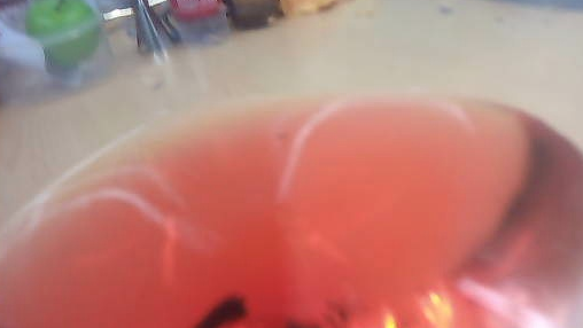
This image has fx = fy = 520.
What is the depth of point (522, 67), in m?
0.513
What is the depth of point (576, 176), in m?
0.334
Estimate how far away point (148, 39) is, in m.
0.739
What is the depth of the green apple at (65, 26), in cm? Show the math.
Physical size ≈ 7.3 cm
Opposite edges: (42, 43), (91, 8)
Size in the image = √((91 - 42)² + (43 - 8)²) = 60 px
Distance from the camera = focal length × physical size / size in the image = 520 × 7.3 / 60 = 63.3 cm
